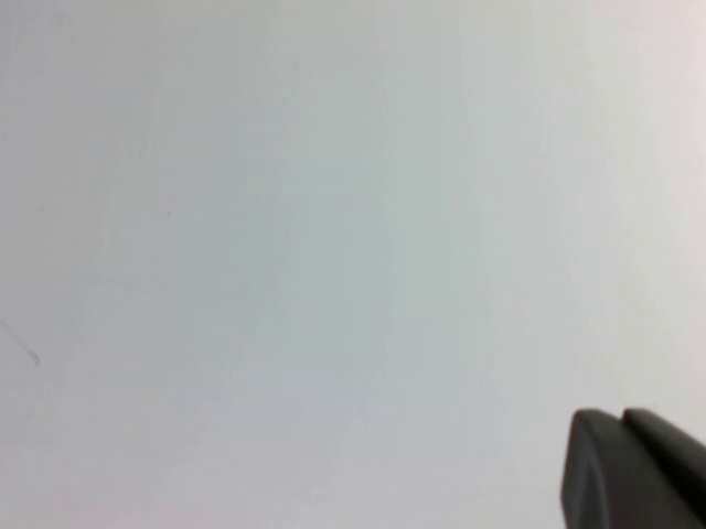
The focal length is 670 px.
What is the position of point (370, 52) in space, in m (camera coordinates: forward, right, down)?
(0.572, 0.016, -0.193)

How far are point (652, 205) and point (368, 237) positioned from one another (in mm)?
263

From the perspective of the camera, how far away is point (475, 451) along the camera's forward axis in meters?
0.610

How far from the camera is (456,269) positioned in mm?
594

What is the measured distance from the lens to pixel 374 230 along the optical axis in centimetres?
58.1

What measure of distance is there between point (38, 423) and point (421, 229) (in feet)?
1.179

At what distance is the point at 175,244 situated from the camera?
21.99 inches

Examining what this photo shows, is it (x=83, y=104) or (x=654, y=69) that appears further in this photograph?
(x=654, y=69)

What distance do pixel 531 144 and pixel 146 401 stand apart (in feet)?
1.313

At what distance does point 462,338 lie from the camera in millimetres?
599

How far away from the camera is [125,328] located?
55.7cm

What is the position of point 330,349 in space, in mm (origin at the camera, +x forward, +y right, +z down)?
(583, -18, 62)

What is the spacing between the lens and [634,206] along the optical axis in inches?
24.15

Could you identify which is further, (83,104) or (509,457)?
(509,457)

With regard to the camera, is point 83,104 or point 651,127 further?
point 651,127

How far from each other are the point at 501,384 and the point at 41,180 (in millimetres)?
428

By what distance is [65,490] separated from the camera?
0.561 m

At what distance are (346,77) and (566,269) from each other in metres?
0.260

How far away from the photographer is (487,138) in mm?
589

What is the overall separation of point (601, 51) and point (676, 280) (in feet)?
0.723

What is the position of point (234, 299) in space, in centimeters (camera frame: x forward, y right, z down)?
(56.8, -9.9, 1.7)
